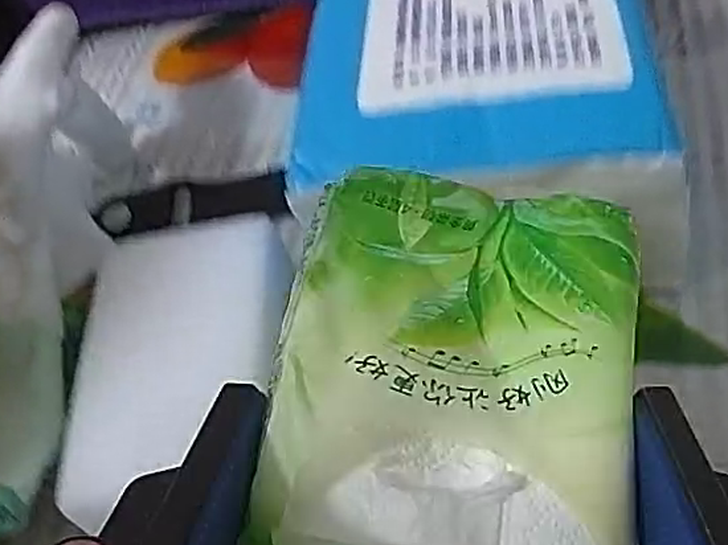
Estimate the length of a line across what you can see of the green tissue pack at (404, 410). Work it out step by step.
Physical size ≈ 5.1 cm
Edge pixels: (272, 392), (630, 443)
Size in pixels = √((630 - 272)² + (443 - 392)²) = 362 px
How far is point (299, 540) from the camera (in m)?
0.096
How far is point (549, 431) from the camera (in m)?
0.108
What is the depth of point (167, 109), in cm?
29.7
